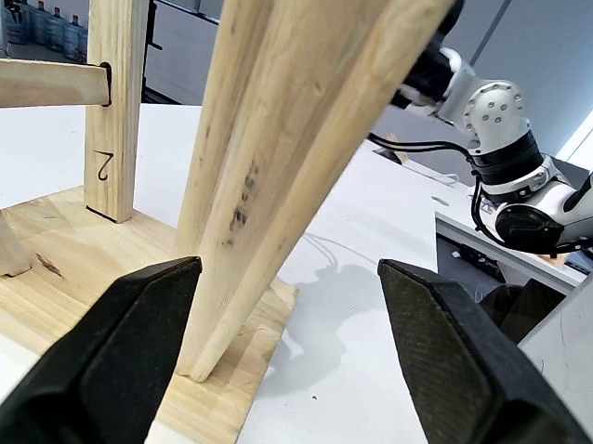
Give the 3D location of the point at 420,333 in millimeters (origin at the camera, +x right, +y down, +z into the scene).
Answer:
(31, 28, 68)

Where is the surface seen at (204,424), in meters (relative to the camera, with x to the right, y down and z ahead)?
(-0.056, 0.123, 0.163)

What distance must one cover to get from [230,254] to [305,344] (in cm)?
15.8

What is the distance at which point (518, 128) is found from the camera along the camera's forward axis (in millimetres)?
296

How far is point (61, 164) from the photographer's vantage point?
1.119 feet

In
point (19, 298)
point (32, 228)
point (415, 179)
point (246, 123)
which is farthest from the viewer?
point (415, 179)

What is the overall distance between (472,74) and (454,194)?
2.946 feet

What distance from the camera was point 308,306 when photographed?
289 mm

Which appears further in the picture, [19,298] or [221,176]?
[19,298]

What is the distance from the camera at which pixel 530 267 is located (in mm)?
727

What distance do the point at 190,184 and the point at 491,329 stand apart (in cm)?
12.2

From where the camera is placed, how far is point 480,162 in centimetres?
32.5

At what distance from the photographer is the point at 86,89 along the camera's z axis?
20.9 cm

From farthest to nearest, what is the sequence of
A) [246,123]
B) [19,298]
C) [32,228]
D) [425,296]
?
[32,228] > [19,298] > [246,123] > [425,296]

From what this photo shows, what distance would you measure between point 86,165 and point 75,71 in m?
0.09

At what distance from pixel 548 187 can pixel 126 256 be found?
439 mm

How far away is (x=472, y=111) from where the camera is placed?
0.977 ft

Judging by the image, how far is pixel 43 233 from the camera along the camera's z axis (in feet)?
0.79

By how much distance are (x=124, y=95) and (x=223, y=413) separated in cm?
24.3

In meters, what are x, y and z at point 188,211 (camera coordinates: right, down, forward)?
(-0.052, -0.005, 0.137)

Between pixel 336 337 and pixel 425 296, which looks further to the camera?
pixel 336 337

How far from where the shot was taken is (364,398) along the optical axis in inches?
8.68

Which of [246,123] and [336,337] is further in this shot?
[336,337]
